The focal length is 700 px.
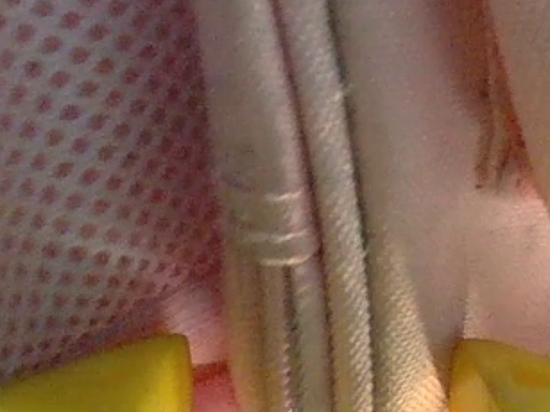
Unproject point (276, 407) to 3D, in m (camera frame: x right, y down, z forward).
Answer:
(0.000, 0.024, 0.089)

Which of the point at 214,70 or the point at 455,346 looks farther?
the point at 455,346

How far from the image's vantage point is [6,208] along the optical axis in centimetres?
7.7

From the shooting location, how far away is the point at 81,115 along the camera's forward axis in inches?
3.03

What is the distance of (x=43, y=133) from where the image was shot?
7.6 cm

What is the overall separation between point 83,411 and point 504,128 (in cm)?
6.1

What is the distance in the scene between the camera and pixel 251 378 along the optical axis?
90 millimetres

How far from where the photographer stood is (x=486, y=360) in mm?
83

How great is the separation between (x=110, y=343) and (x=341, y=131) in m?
0.040

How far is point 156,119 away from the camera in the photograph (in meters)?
0.082

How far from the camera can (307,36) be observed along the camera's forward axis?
7.0 cm

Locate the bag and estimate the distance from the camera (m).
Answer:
(312,138), 0.075 m

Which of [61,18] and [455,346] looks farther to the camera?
[455,346]

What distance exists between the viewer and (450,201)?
92 millimetres

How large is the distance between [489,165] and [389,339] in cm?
2.8

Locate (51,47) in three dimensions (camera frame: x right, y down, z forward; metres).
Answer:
(-0.023, -0.017, 0.073)

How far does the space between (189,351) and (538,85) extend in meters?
0.056
